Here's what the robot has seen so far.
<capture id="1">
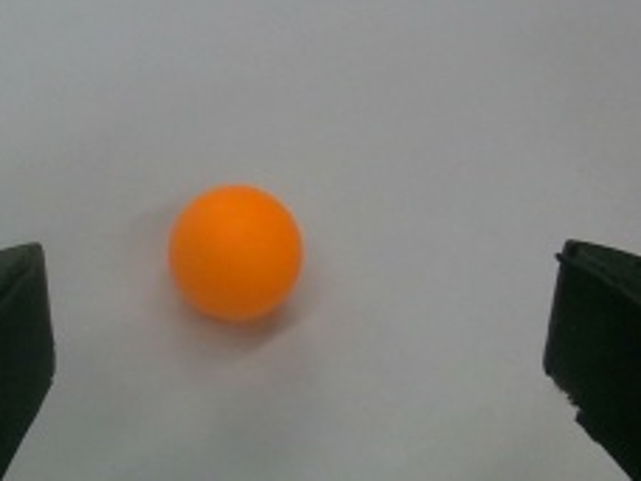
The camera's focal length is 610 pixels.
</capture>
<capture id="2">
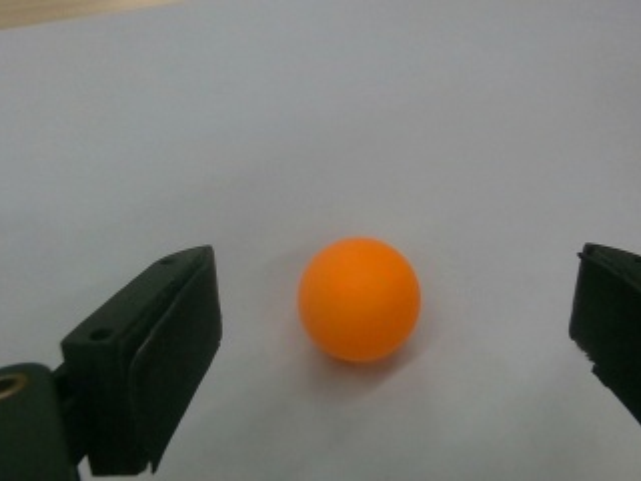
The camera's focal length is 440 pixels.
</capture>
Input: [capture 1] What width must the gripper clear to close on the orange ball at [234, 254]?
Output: 3.8 cm
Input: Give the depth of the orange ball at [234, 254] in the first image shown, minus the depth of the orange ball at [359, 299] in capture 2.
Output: 4.0 cm
